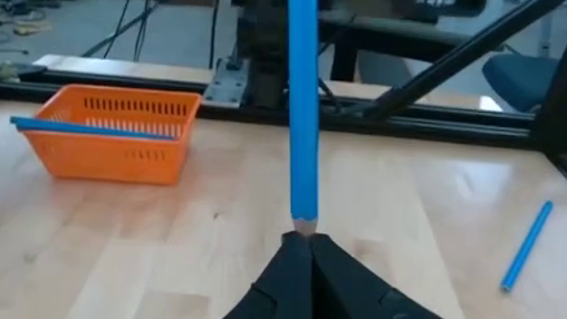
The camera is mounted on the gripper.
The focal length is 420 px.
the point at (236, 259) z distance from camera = 33.8 cm.
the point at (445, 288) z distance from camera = 33.0 cm.
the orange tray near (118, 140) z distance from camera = 37.7 cm.
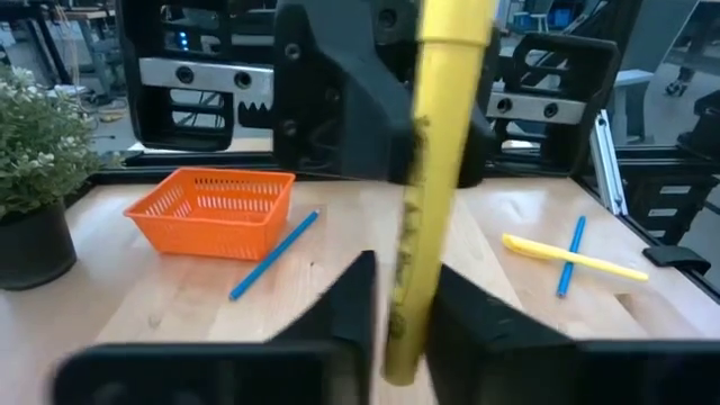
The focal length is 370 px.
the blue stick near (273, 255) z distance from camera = 39.9 cm.
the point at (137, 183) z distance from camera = 54.4 cm.
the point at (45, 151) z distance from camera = 29.8 cm.
